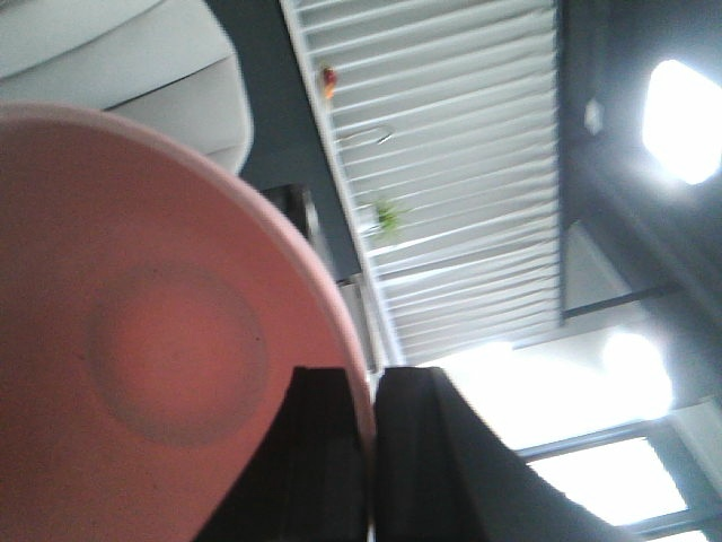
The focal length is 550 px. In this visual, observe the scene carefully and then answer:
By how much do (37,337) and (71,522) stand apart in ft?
0.180

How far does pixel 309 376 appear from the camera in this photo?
11.2 cm

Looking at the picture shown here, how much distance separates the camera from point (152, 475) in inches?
6.84

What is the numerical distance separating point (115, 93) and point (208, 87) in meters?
0.161

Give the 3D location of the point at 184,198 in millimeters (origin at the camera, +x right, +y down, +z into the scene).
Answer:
(-45, -15, 143)

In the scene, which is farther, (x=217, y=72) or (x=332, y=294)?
(x=217, y=72)

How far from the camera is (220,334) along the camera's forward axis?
0.560ft

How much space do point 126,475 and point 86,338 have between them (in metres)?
0.044

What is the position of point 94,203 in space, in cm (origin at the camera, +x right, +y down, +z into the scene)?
(-7.1, -1.5, 15.1)

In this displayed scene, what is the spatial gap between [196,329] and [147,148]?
2.53 inches

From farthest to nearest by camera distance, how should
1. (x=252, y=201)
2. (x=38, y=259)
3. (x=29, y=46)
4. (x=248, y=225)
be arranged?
(x=29, y=46) > (x=38, y=259) > (x=248, y=225) > (x=252, y=201)

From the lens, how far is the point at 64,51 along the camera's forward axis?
88.8 cm

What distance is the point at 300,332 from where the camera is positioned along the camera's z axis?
0.510 ft

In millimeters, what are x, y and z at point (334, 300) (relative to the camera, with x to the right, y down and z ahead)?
(-5, 9, 116)

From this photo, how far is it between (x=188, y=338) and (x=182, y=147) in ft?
0.252

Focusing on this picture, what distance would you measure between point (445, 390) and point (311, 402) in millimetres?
25

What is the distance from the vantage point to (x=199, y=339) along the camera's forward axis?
0.172 metres

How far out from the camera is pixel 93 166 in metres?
0.138

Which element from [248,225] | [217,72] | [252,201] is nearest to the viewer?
[252,201]

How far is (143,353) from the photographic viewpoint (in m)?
0.176

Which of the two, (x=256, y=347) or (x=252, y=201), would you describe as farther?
(x=256, y=347)

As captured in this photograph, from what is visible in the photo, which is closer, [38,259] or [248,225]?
[248,225]

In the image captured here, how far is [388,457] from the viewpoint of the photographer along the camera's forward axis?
93 mm
